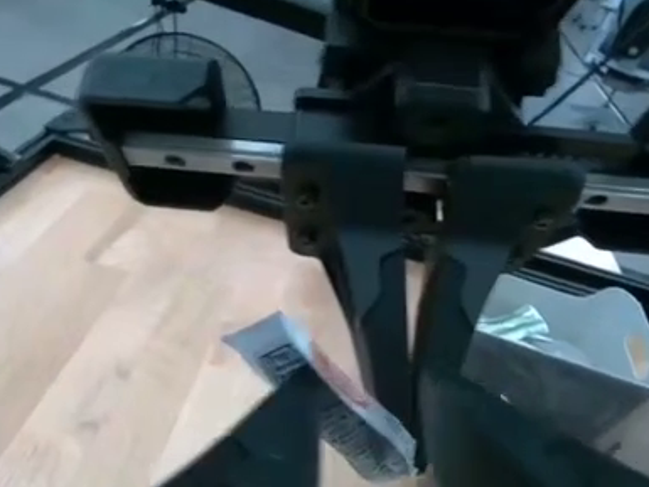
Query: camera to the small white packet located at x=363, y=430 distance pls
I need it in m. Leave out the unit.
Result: 0.113
